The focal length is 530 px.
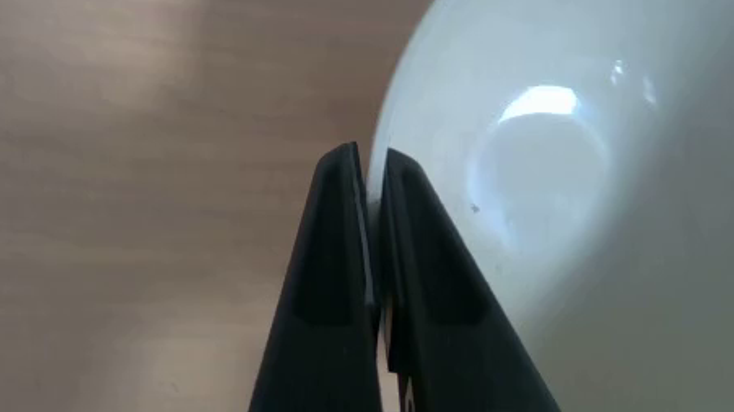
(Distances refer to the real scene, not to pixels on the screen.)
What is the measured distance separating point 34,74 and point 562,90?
6.29 inches

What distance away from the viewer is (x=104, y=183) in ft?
0.48

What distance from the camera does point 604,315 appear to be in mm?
179

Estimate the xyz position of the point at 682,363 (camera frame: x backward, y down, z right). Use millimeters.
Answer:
(-167, 47, 94)

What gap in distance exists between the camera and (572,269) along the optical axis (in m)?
0.18

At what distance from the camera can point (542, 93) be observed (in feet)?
0.56

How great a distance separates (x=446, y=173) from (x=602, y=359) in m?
0.08

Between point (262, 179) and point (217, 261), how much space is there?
0.092 feet

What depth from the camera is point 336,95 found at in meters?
0.18

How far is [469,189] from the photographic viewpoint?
17.3 centimetres

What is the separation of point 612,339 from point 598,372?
1.2 cm

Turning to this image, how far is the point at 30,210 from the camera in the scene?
0.14 m

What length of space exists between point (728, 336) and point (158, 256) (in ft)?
0.55

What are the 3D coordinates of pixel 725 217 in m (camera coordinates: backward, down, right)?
(-0.172, 0.003, 0.110)

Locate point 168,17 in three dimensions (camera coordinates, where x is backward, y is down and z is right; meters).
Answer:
(-0.166, -0.061, -0.064)

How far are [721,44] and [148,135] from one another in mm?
166

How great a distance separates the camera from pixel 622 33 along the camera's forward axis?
15.8 cm

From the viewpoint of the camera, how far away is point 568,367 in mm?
172
